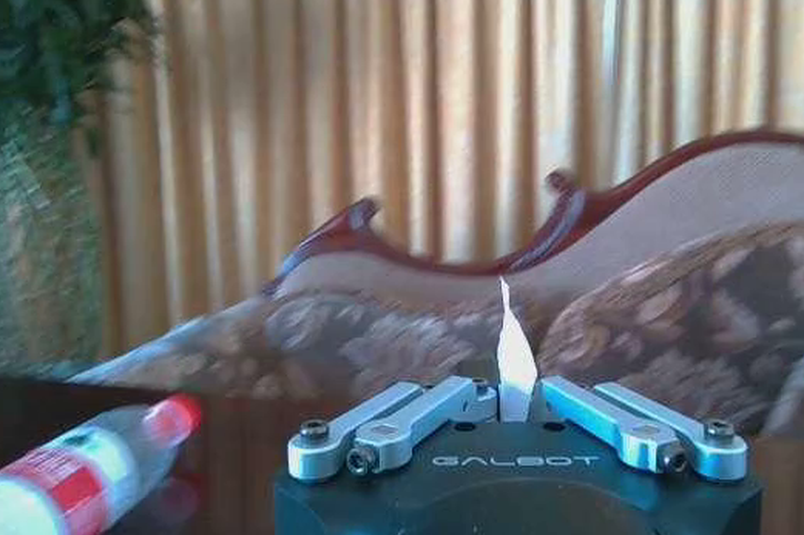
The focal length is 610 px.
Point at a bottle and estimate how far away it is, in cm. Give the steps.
Position in the image: (71, 489)
Endpoints: (46, 442), (109, 528)
Apparent size = √((109 - 46)² + (528 - 442)²) = 107 px
Actual size ≈ 6.2 cm
Distance = focal length · actual size / apparent size = 610 · 6.2 / 107 = 35.3 cm
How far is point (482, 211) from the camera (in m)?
2.25
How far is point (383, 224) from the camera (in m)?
2.32
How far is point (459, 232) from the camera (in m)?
2.27
